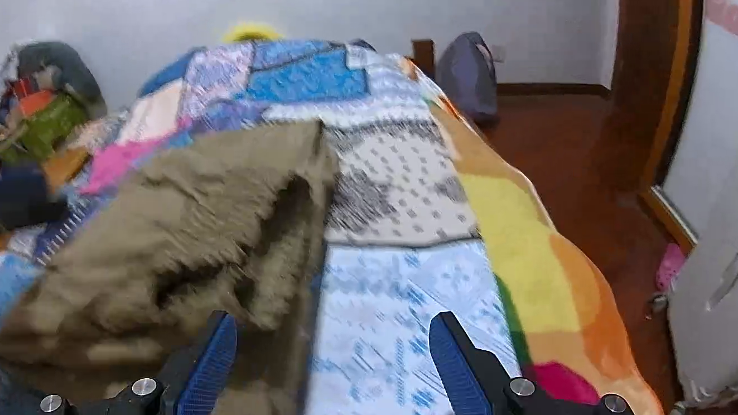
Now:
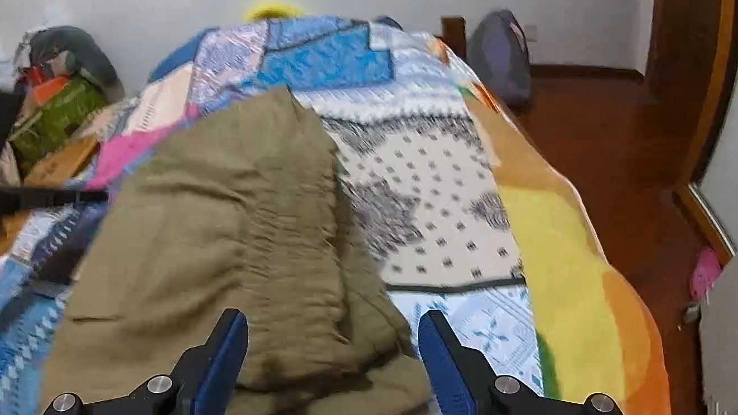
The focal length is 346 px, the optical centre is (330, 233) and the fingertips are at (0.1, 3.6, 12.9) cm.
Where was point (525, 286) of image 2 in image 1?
[481, 241]
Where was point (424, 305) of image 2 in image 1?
[401, 259]
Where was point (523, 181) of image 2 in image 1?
[480, 170]
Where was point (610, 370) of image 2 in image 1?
[560, 302]
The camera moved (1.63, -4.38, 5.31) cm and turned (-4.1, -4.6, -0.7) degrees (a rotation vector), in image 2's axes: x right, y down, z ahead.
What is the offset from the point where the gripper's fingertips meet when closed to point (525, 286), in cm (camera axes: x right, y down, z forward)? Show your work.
In image 1: (481, 241)
Lens distortion: too large to triangulate
Depth by eye ≈ 19.2 cm
Right of the camera ≈ 12.4 cm
Down from the camera ≈ 3.3 cm
Offset = (right, down, depth) - fingertips = (12.4, 3.3, 19.2) - (0.1, 3.6, 12.9) = (12.3, -0.3, 6.3) cm
Between the fingers? no
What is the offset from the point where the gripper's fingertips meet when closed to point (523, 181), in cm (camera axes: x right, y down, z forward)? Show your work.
In image 1: (480, 170)
Lens distortion: significant, but it mostly cancels in the depth
With the camera's turn undone = (480, 170) rotated by (4.1, 4.6, 0.7) degrees = (518, 143)
Disparity in y = 143 - 181 = -38 px
Pixels from centre = 143 - 233 = -90 px
Depth = (focal length × move down - pixels from centre × move ahead) / disparity = (346 × (-4.38) - (-90) × 5.31) / (-38) = (-1515.48 - (-477.9)) / (-38) = -1037.58 / (-38) = 27.3 cm
Right of the camera ≈ 17.3 cm
Down from the camera ≈ -4.7 cm
Offset = (right, down, depth) - fingertips = (17.3, -4.7, 27.3) - (0.1, 3.6, 12.9) = (17.2, -8.3, 14.4) cm
Between the fingers? no
